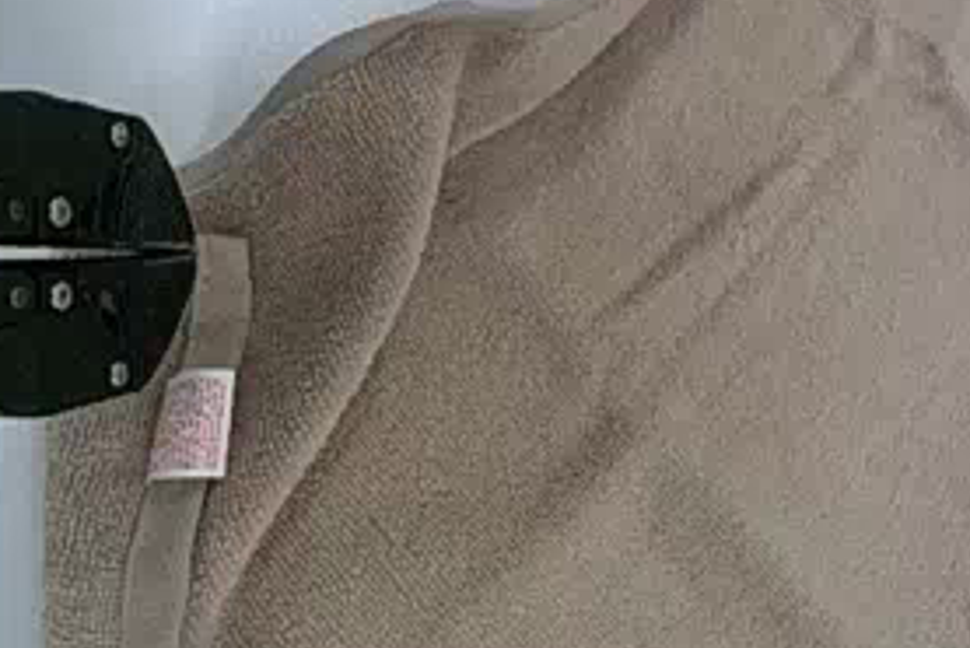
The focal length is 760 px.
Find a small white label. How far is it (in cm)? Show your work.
Pixel: (190, 422)
Opposite edges: (186, 477), (196, 369)
Span in the image = √((196 − 186)² + (477 − 369)²) = 108 px
Physical span ≈ 2.7 cm
Distance from the camera = focal length × physical span ÷ span in the image = 760 × 2.7 ÷ 108 = 19.0 cm
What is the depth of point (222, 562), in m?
0.19
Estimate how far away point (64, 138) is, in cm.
15.4
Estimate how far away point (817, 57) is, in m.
0.30
